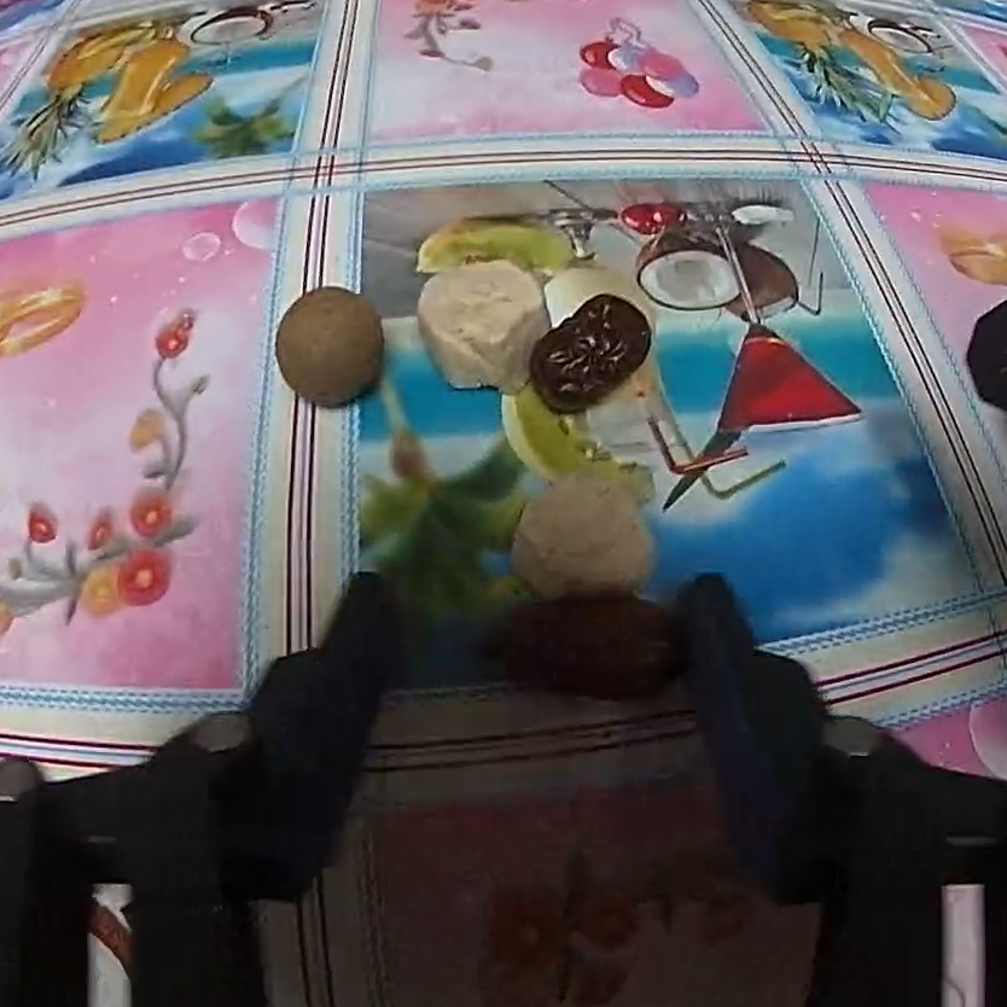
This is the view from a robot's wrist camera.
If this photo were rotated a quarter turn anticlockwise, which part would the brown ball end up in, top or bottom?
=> bottom
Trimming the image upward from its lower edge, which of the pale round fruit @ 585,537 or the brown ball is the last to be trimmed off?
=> the brown ball
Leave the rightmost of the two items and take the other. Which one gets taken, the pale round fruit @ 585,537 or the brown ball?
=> the brown ball
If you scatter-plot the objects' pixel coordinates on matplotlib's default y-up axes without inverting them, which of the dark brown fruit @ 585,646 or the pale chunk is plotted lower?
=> the pale chunk
